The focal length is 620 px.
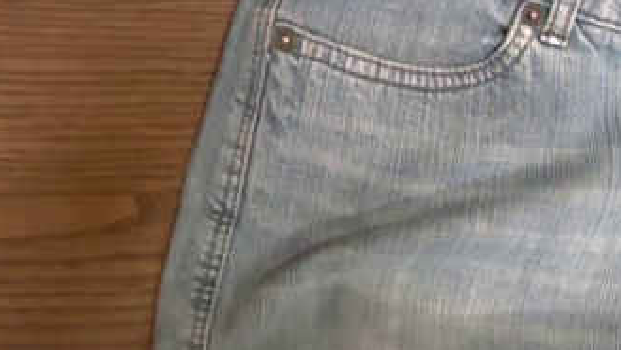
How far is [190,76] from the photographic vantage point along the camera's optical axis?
269 millimetres

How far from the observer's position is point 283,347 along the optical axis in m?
0.272

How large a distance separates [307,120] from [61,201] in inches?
4.27

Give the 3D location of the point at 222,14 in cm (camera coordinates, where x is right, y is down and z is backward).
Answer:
(-3.6, -6.7, -26.9)

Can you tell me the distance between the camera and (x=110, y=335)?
269mm

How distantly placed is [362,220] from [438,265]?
41 mm

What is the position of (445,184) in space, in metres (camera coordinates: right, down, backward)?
(0.061, 0.004, -0.273)

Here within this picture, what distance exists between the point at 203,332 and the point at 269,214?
0.193ft

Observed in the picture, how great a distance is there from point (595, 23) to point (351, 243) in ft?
0.493

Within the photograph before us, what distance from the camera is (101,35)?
0.268m

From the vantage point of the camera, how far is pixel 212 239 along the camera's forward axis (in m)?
0.270

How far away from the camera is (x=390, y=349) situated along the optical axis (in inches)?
10.76

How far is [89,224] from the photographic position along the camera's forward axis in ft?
0.881

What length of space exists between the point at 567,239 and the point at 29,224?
23.6 cm

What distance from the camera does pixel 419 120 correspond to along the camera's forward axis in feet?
0.894

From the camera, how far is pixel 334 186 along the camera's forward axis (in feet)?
0.891

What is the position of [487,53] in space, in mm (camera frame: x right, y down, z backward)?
(80, -54, -273)

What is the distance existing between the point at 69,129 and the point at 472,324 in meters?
0.195
